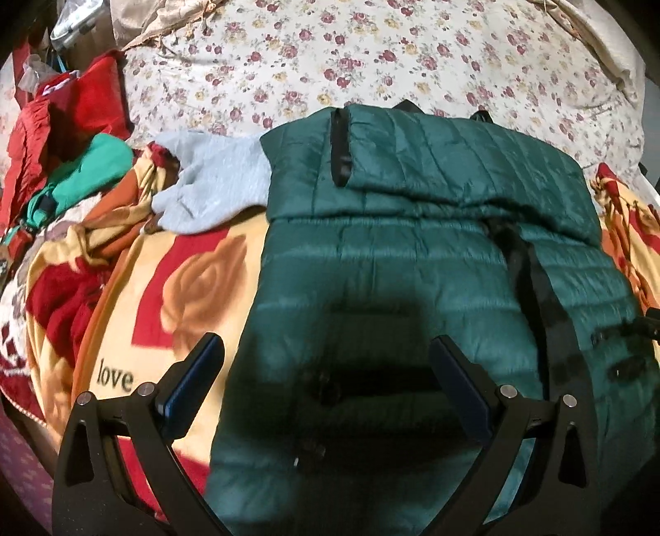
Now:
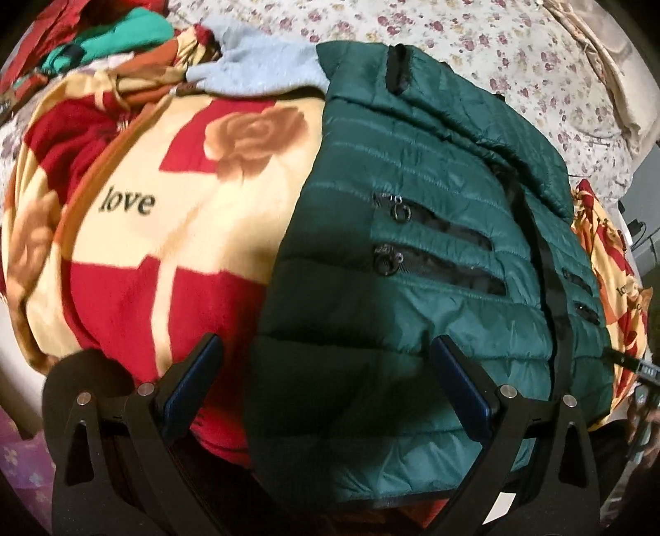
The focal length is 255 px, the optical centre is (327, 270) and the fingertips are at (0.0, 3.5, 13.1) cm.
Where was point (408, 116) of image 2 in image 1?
[362, 211]
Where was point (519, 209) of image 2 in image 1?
[525, 286]
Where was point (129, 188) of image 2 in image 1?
[113, 363]
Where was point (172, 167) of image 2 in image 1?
[140, 341]
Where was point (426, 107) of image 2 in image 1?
[382, 189]
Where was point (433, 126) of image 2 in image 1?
[397, 209]
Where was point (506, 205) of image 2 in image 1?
[508, 289]
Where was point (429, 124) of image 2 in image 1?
[391, 210]
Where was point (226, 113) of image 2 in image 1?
[184, 258]
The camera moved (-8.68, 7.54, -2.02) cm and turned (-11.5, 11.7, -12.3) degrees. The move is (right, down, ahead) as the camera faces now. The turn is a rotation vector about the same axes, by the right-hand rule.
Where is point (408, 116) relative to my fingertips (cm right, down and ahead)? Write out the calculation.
Match in image 1: (362, 211)
Lens distortion: too large to triangulate
Depth by eye ≈ 23.4 cm
Right of the camera ≈ 9.0 cm
Down from the camera ≈ -17.0 cm
Offset = (right, down, depth) - fingertips = (9.0, -17.0, 23.4) - (0.0, 3.5, 13.1) = (9.0, -20.5, 10.3) cm
Between the fingers? no
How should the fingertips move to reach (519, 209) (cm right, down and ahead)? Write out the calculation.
Match in image 1: (525, 286)
Lens distortion: too large to triangulate
Depth by eye ≈ 21.5 cm
Right of the camera ≈ 21.0 cm
Down from the camera ≈ -6.7 cm
Offset = (right, down, depth) - fingertips = (21.0, -6.7, 21.5) - (0.0, 3.5, 13.1) = (21.0, -10.2, 8.4) cm
Between the fingers? no
